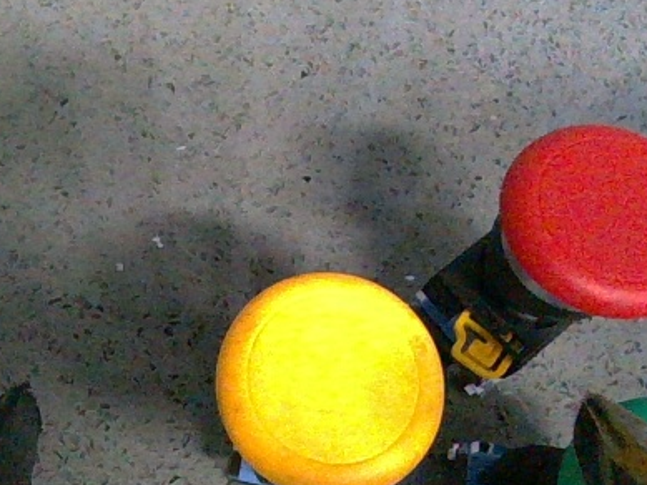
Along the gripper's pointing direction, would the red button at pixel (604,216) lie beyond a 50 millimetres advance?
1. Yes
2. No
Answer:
2
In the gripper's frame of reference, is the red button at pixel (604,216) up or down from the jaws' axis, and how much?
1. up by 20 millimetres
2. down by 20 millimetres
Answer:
1
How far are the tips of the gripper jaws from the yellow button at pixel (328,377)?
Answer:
8 millimetres.
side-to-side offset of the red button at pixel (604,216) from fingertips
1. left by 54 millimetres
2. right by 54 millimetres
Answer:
2
